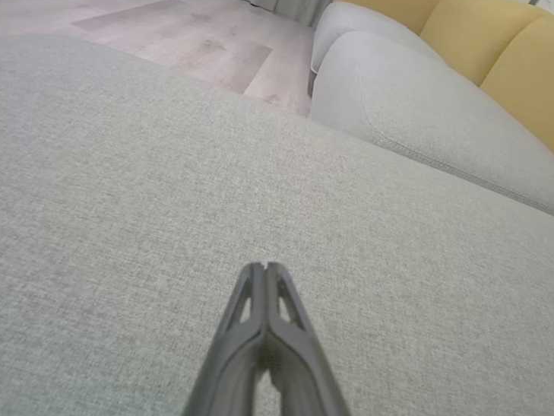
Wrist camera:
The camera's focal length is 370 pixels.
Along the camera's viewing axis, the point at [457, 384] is 18 cm out.
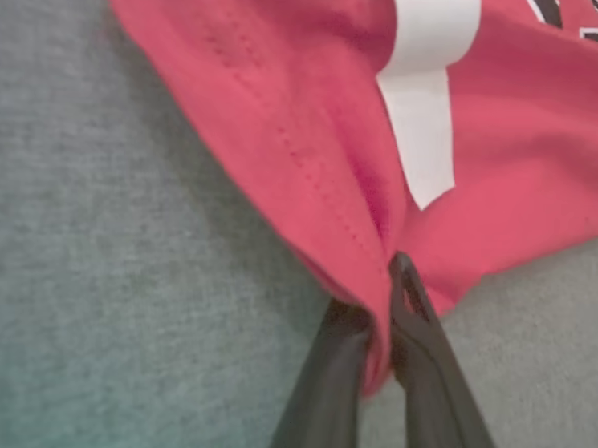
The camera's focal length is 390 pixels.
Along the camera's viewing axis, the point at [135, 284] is 8 cm out.
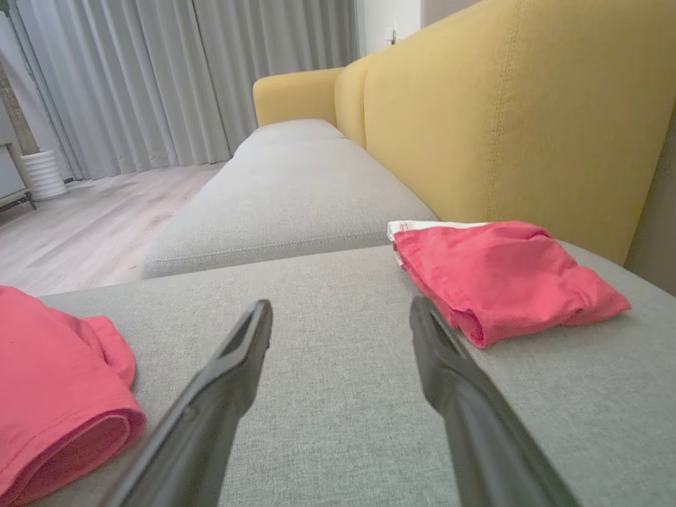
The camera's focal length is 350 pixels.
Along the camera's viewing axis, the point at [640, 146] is 52 cm out.
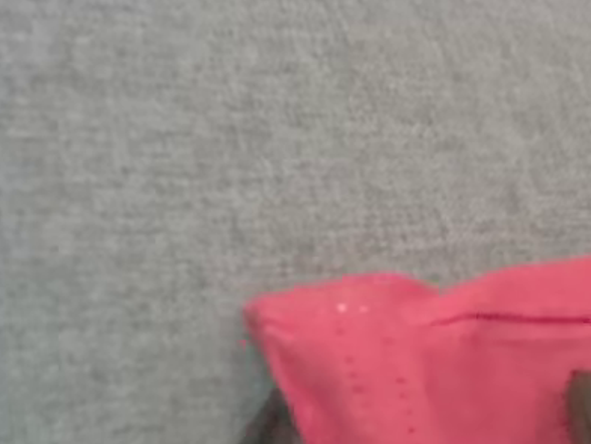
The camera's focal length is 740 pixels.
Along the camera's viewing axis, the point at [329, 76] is 12 cm out.
